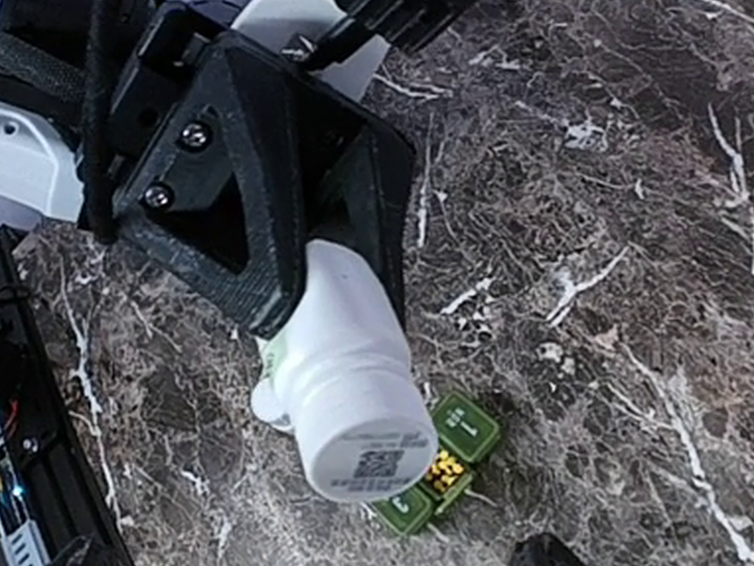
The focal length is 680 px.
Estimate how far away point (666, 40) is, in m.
0.446
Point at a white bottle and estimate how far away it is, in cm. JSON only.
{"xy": [336, 387], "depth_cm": 12.2}
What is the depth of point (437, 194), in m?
0.486
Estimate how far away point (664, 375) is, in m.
0.351
